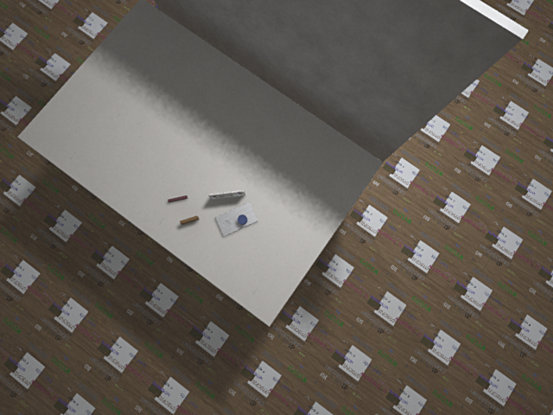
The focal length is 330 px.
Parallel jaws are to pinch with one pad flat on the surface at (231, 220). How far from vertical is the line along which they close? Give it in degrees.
5
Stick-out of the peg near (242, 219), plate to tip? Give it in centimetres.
2
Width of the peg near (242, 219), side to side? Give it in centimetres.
3
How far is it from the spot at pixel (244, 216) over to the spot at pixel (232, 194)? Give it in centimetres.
8
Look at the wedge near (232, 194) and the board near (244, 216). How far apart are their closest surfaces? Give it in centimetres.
3
